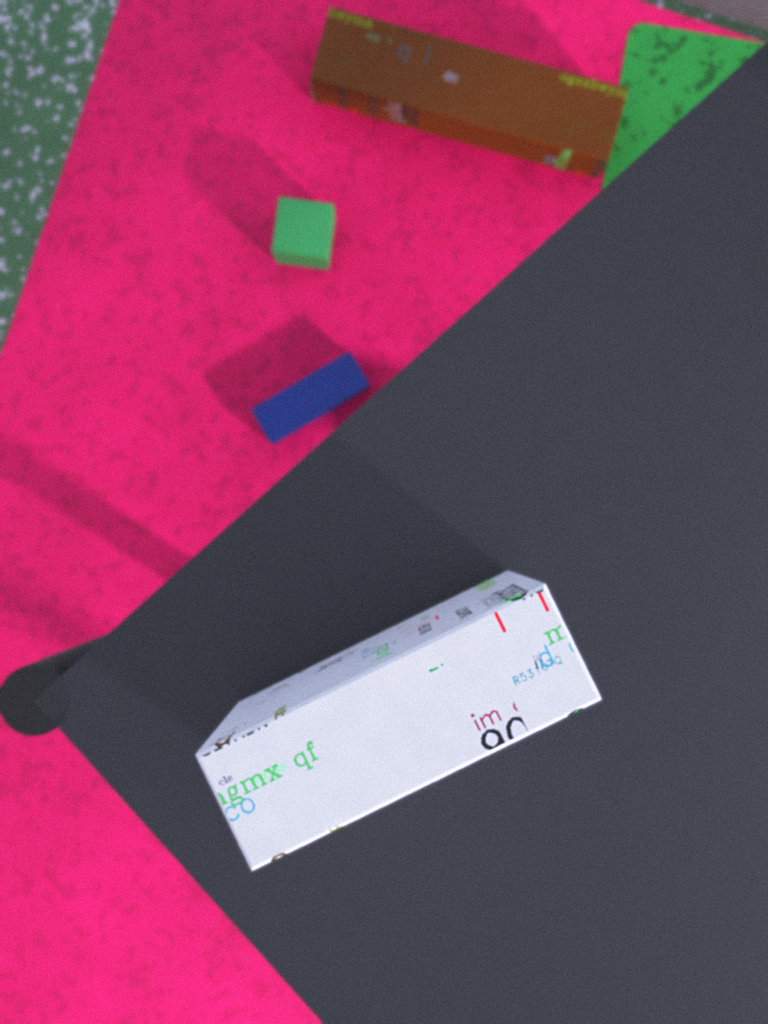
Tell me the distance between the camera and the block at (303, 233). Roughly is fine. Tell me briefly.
About 69 cm.
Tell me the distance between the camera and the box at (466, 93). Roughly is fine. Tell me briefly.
About 69 cm.
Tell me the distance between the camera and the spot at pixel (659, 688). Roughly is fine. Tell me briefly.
About 31 cm.
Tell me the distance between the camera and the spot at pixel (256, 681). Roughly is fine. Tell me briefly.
About 31 cm.
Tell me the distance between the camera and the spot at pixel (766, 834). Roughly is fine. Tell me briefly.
About 31 cm.
